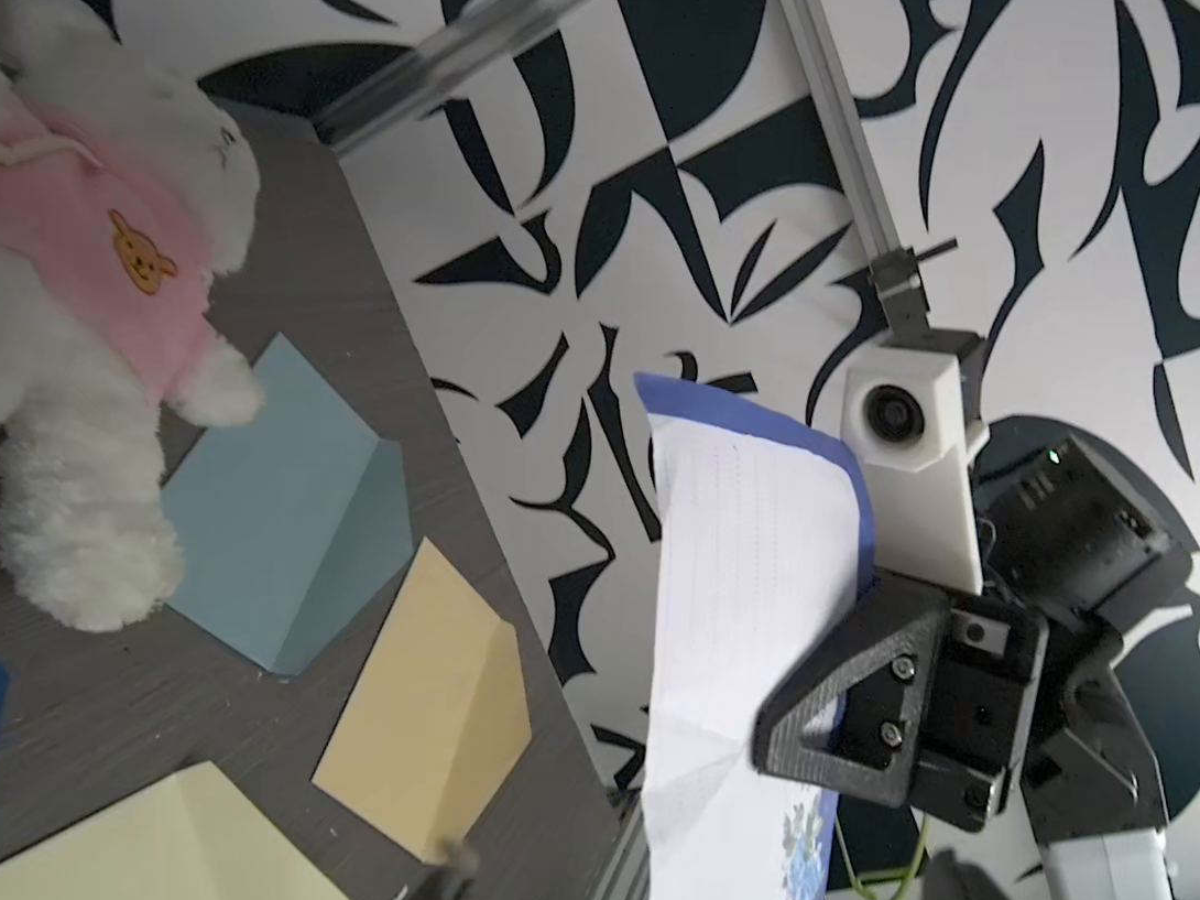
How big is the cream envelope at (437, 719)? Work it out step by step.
Physical size ≈ 21.0 cm
Opposite edges: (385, 833), (490, 608)
Size in pixels = sqrt((490 - 385)^2 + (833 - 608)^2) = 248 px
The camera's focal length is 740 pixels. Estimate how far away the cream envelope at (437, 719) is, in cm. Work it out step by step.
Depth = focal length * physical size / size in pixels = 740 * 21.0 / 248 = 62.7 cm
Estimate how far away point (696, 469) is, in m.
0.168
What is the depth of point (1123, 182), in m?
0.598
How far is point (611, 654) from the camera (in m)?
0.820
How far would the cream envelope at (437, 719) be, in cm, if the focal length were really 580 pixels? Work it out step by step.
Depth = focal length * physical size / size in pixels = 580 * 21.0 / 248 = 49.1 cm
